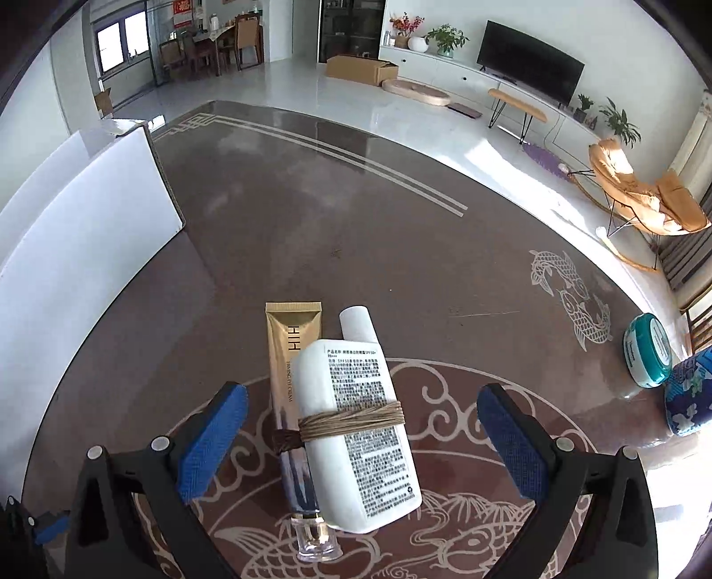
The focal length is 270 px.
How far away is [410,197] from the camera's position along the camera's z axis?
0.22 m

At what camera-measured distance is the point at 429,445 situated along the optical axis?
0.13 metres

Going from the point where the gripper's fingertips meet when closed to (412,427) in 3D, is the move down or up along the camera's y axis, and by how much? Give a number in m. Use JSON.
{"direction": "down", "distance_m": 0.027}

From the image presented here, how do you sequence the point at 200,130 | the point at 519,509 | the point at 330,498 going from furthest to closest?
the point at 200,130
the point at 519,509
the point at 330,498

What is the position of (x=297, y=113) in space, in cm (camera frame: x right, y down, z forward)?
(-8.9, -27.2, 31.2)

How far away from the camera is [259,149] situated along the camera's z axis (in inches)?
9.98

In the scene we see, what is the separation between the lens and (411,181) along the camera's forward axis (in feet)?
0.78

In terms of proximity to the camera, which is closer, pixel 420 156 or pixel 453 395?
pixel 453 395

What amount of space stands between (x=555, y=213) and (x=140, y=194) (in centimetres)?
156.8

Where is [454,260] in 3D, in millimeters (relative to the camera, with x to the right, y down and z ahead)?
(68, -33, 190)

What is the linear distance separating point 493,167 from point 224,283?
157.3 centimetres

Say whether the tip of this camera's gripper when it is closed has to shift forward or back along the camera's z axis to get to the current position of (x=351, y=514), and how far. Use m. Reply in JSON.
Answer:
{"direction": "back", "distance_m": 0.056}

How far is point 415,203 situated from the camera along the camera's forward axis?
0.22 meters

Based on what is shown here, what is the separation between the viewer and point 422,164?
0.26 meters

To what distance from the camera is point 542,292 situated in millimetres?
185

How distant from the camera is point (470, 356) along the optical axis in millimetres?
154

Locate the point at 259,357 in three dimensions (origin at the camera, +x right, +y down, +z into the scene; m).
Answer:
(-0.057, 0.029, 0.143)

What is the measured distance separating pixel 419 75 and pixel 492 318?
2.73 meters

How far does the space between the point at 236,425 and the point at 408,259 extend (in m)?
0.15

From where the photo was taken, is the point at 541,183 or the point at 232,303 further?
the point at 541,183

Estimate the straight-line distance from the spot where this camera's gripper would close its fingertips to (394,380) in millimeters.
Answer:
23

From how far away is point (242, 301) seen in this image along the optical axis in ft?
0.53

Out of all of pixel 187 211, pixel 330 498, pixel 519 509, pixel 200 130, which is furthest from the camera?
pixel 200 130

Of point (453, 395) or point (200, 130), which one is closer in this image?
point (453, 395)

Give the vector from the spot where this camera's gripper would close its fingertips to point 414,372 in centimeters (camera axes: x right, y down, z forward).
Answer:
(2.9, 0.0, 1.7)

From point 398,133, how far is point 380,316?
160.7 cm

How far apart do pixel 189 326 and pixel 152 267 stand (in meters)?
0.07
